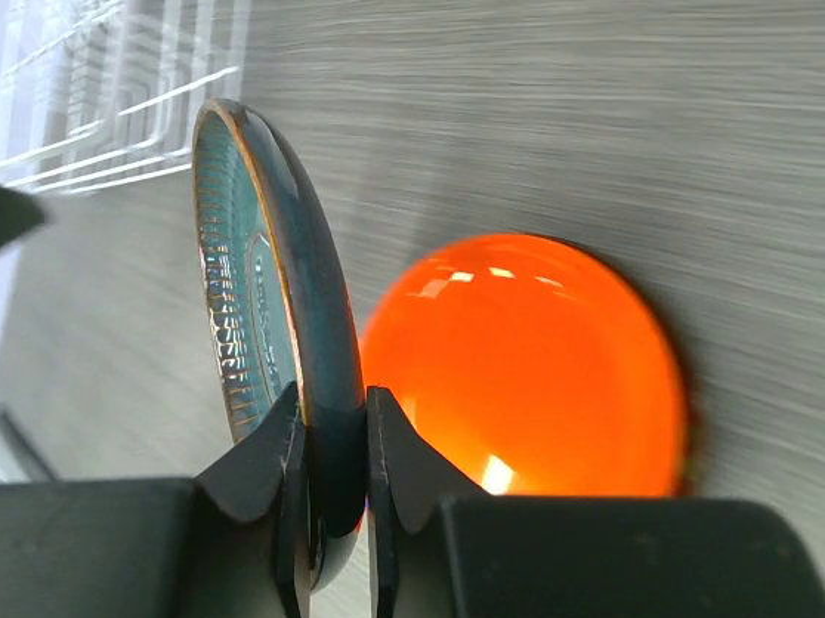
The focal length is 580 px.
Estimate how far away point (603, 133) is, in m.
0.252
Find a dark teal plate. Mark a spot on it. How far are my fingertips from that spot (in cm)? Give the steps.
Where the fingertips would meet: pixel (343, 399), depth ~ 14.9 cm
Dark teal plate: pixel (244, 237), depth ~ 19.3 cm
Ahead = object depth - fingertip depth = 19.3 - 14.9 = 4.4 cm
Right of the fingertips ~ -3.4 cm
Down from the fingertips ~ -4.9 cm
Straight-line distance = sqrt(ahead**2 + right**2 + down**2) = sqrt(4.4**2 + (-3.4)**2 + (-4.9)**2) = 7.4 cm
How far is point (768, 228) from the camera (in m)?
0.209
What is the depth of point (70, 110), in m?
0.635
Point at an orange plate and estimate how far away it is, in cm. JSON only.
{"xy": [524, 360], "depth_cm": 24.8}
